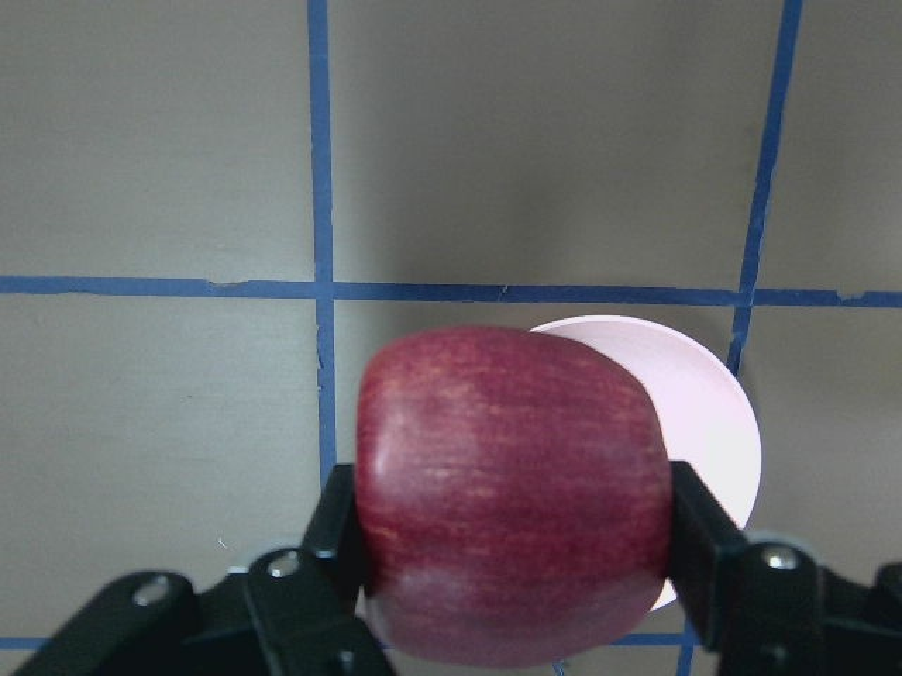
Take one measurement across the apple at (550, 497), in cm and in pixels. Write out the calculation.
Physical size ≈ 6.4 cm
Opposite edges: (357, 497), (670, 497)
Size in pixels = 670 - 357 = 313 px
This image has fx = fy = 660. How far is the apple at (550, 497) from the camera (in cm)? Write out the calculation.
Depth = focal length * physical size / size in pixels = 660 * 6.4 / 313 = 13.5 cm
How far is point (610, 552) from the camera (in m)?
0.13
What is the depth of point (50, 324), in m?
0.37
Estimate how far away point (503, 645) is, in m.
0.13
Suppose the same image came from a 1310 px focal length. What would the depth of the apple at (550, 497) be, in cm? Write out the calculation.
Depth = focal length * physical size / size in pixels = 1310 * 6.4 / 313 = 26.8 cm
